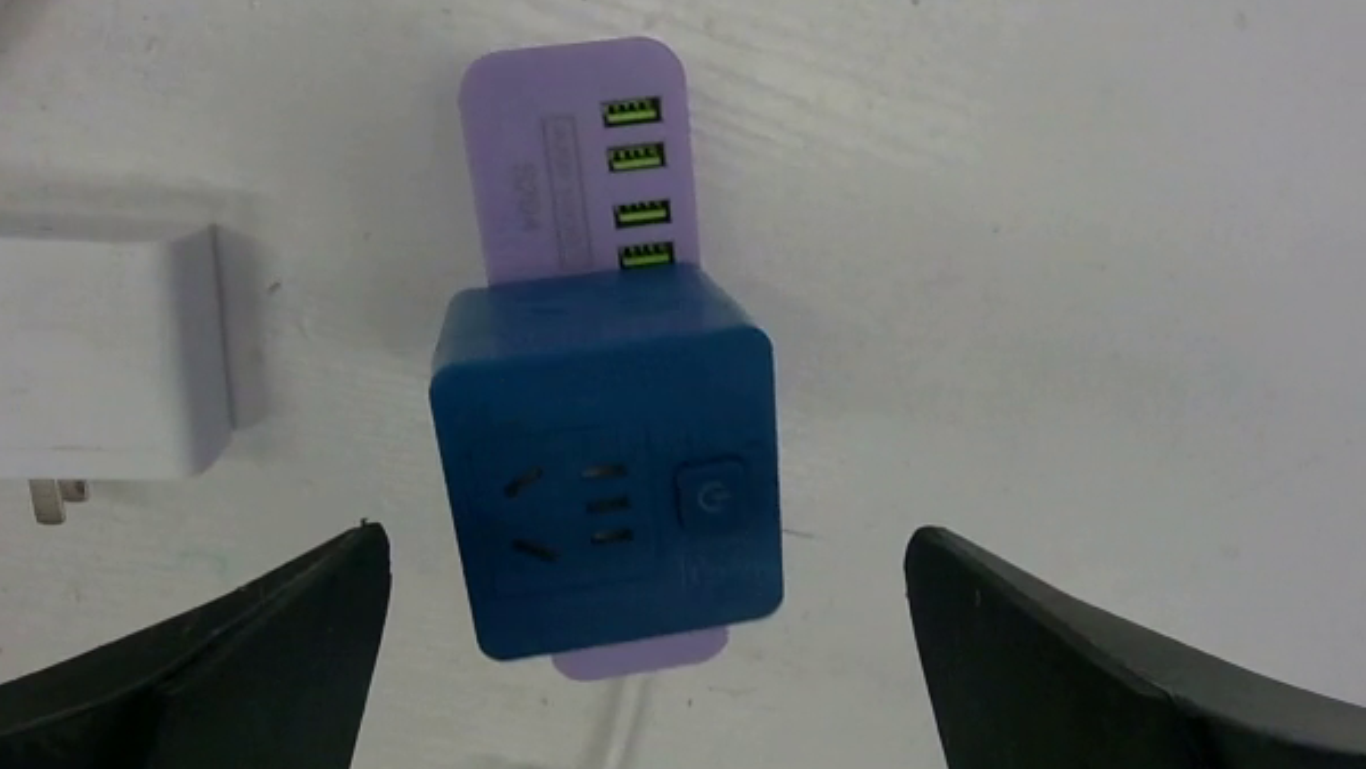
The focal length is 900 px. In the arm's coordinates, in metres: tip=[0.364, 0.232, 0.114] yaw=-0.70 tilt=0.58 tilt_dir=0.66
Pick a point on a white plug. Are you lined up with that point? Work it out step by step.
White plug: pixel (76, 338)
Where the gripper would land: (638, 522)
Error right in the picture ≈ -0.115 m
Error up in the picture ≈ 0.025 m
Picture right, in the arm's axes = (cos(yaw), sin(yaw)) = (cos(-0.70), sin(-0.70)) = (0.765, -0.644)
Picture up, in the arm's axes = (-sin(yaw), cos(yaw)) = (0.644, 0.765)
Move = error right × picture right + error up × picture up = -0.115 × (0.765, -0.644) + 0.025 × (0.644, 0.765) = (-0.072, 0.093) m
Goal = tip + move = (0.364, 0.232) + (-0.072, 0.093) = (0.292, 0.325) m
Length of the move = √((-0.072)² + 0.093²) = 0.118 m
Lined up (within 0.02 m)? 0.118 ≥ 0.02, so no
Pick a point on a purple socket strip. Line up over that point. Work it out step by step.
Purple socket strip: pixel (532, 103)
Where the gripper would land: (638, 522)
Error right in the picture ≈ -0.015 m
Error up in the picture ≈ 0.072 m
Picture right, in the arm's axes = (cos(yaw), sin(yaw)) = (cos(-0.70), sin(-0.70)) = (0.765, -0.644)
Picture up, in the arm's axes = (-sin(yaw), cos(yaw)) = (0.644, 0.765)
Move = error right × picture right + error up × picture up = -0.015 × (0.765, -0.644) + 0.072 × (0.644, 0.765) = (0.035, 0.065) m
Goal = tip + move = (0.364, 0.232) + (0.035, 0.065) = (0.399, 0.297) m
Length of the move = √(0.035² + 0.065²) = 0.074 m
Already lined up (within 0.02 m)? 0.074 ≥ 0.02, so no
